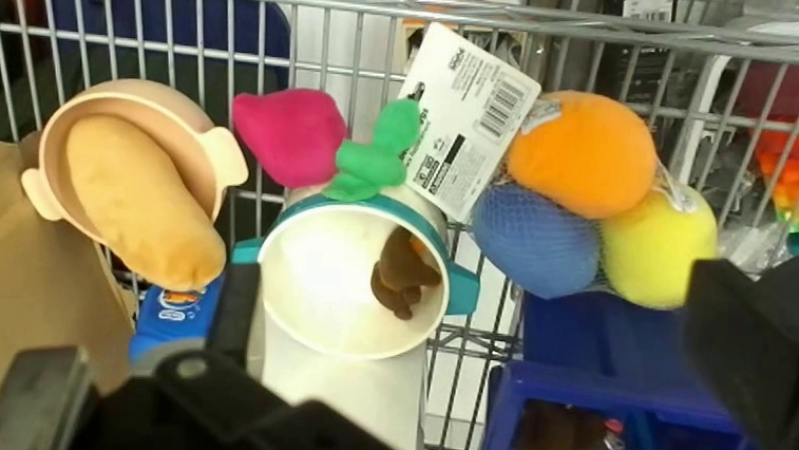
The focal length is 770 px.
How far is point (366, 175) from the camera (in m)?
0.479
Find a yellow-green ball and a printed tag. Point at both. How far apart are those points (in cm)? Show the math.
Yellow-green ball: at (657, 237), depth ≈ 44.6 cm
Printed tag: at (473, 94), depth ≈ 45.2 cm
Gap in the image plane ≈ 13.4 cm
Depth gap = 45.2 - 44.6 = 0.6 cm
Straight-line distance = sqrt(gap in the image plane^2 + depth gap^2) = sqrt(13.4^2 + 0.6^2) = 13.4 cm
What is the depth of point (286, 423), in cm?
9.3
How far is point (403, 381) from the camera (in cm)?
52.1
